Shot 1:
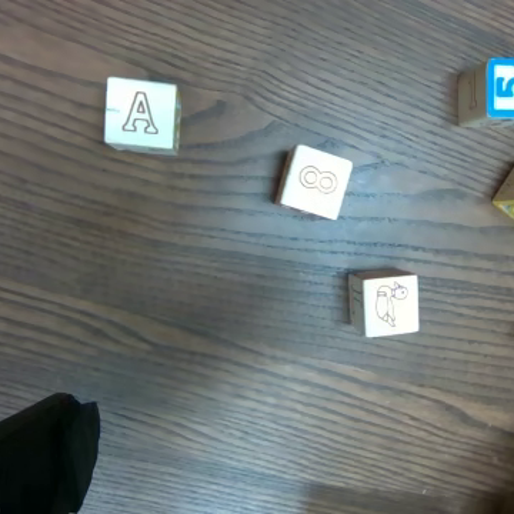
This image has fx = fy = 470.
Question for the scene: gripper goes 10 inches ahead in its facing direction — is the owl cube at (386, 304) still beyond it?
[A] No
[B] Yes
A

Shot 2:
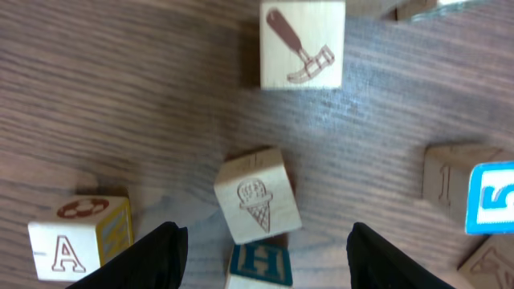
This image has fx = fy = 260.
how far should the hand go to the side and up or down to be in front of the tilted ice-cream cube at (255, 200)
Right: 0.0 inches; up: 0.2 inches

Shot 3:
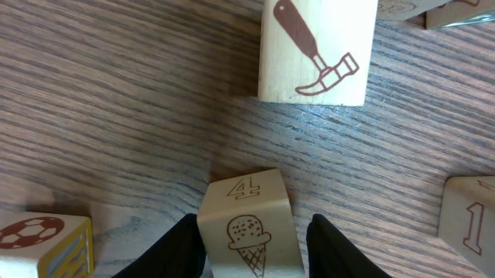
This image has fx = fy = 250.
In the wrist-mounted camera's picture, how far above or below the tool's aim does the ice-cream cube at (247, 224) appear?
Up: 0.5 inches

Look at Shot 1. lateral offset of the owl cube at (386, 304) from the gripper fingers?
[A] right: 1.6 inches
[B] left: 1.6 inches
A

